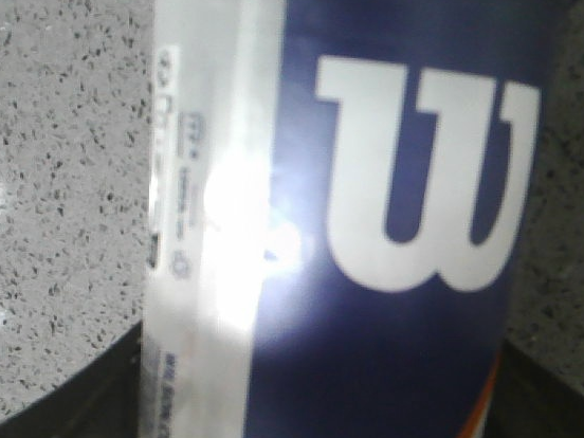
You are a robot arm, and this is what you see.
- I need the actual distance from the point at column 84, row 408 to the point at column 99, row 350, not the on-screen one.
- Straight line: 113 mm.
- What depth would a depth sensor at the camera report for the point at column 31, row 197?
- Estimated at 171 mm.
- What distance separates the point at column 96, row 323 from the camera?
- Estimated at 172 mm.
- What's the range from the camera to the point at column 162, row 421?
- Looks like 75 mm.
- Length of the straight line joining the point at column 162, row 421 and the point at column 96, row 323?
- That's roughly 107 mm.
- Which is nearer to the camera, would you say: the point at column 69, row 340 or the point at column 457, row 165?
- It's the point at column 457, row 165.
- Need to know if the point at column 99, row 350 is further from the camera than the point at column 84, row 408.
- yes
